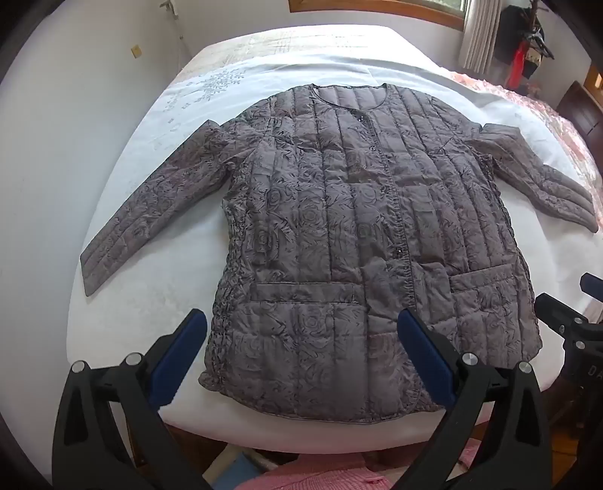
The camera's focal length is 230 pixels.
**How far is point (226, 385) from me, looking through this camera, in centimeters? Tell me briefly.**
Point (226, 385) is at a depth of 20.9 centimeters.

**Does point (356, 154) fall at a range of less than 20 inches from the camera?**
Yes

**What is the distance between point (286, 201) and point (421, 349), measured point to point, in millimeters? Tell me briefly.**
In the real scene, point (286, 201) and point (421, 349) are separated by 237 millimeters, point to point.

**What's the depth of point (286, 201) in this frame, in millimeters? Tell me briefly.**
From the lens, point (286, 201) is about 284 millimeters away.

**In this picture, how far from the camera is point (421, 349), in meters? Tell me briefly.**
Seen from the camera, point (421, 349) lies at a depth of 0.080 meters.

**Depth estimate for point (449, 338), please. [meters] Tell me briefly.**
In this image, the depth of point (449, 338) is roughly 0.197 meters.

